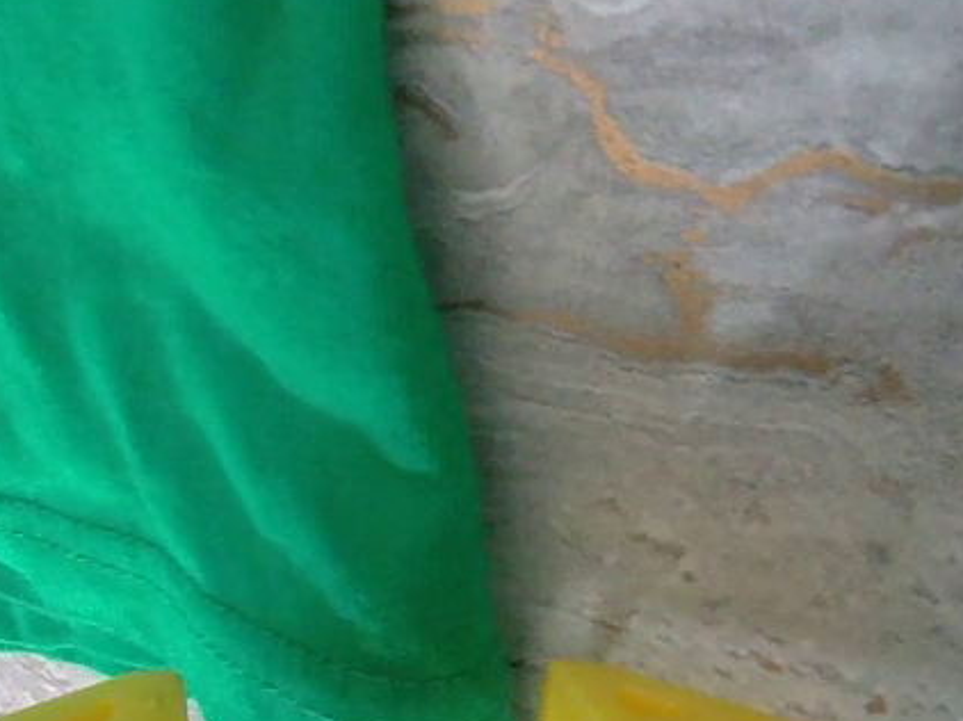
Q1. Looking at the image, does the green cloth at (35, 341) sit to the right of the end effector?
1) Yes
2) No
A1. 2

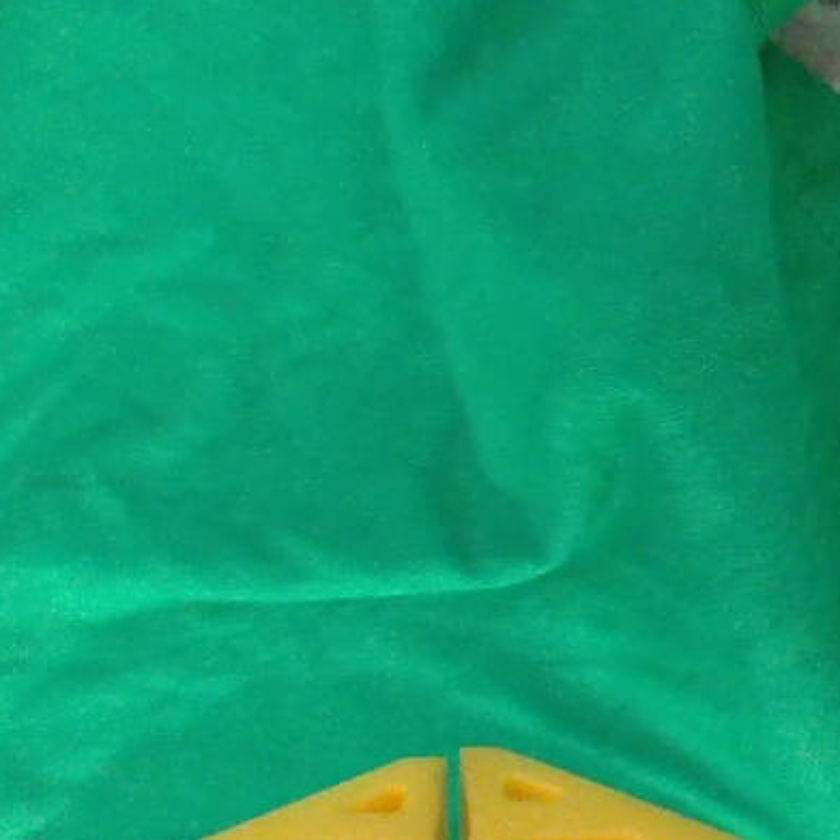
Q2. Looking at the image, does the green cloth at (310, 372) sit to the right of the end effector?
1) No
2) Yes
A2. 1

